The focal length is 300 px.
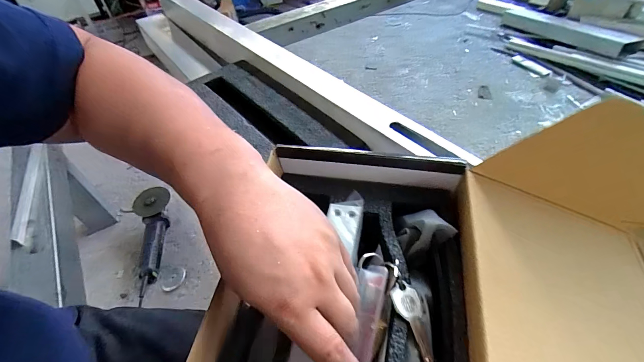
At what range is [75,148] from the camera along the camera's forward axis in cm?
123.1

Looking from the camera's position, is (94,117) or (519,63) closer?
(94,117)

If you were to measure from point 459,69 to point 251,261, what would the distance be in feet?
6.116

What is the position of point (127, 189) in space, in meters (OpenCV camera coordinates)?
(-0.799, 0.035, 1.251)

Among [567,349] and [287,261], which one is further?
[567,349]

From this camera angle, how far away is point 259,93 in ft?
1.914

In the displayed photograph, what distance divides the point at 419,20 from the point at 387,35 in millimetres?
297

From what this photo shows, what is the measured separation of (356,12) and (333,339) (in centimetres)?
132.8

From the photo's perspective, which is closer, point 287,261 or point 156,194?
point 287,261

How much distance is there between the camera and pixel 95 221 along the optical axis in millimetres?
1020

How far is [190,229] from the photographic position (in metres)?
1.041

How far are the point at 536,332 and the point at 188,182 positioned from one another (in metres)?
0.335

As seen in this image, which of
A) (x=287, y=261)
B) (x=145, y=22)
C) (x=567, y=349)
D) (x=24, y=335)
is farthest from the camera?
(x=145, y=22)

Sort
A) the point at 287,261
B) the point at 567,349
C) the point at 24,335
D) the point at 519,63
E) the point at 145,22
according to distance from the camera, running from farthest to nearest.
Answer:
the point at 519,63 → the point at 145,22 → the point at 567,349 → the point at 24,335 → the point at 287,261

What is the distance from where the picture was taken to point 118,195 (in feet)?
3.934

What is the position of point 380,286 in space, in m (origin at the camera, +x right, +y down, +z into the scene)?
(0.048, 0.087, 0.251)

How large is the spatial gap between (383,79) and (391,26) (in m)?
0.616

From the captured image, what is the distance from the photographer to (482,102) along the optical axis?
148.7 cm

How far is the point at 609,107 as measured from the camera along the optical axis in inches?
8.34

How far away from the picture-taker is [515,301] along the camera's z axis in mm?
296

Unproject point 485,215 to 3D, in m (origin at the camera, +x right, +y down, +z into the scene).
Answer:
(0.158, 0.034, 0.295)

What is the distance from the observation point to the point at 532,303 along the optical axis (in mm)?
293
